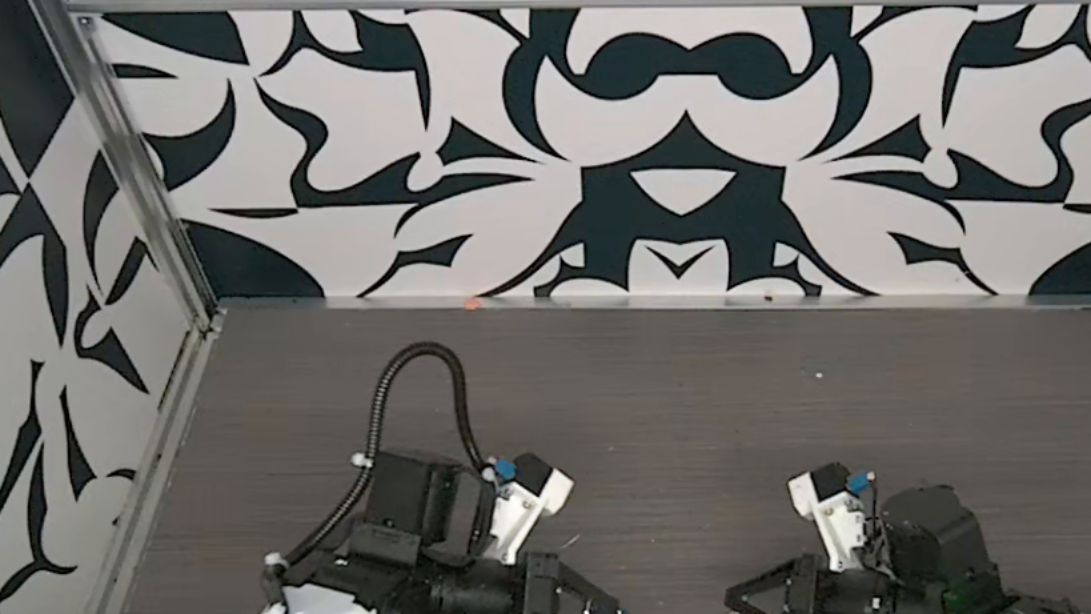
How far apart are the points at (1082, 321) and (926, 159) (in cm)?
31.9
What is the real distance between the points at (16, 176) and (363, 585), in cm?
58.8
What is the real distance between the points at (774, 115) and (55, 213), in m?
0.732
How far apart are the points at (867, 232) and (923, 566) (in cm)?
60.2
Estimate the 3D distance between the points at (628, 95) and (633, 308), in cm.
30.3
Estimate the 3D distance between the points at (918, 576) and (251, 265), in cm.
89.5
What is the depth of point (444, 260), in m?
1.235
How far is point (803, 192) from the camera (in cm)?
116.7
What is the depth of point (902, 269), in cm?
126.2
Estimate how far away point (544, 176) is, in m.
1.148
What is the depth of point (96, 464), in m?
1.053
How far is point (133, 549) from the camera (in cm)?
107.6
